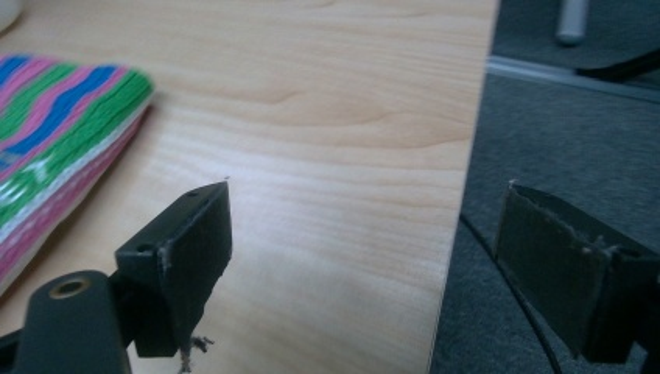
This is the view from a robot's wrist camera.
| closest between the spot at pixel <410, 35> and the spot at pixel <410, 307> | spot at pixel <410, 307> |
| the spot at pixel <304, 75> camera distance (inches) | 7.7 |
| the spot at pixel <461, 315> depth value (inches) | 29.3 |
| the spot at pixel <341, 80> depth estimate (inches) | 7.6 |
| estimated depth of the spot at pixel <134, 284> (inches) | 2.5 |
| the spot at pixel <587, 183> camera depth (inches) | 35.5 |
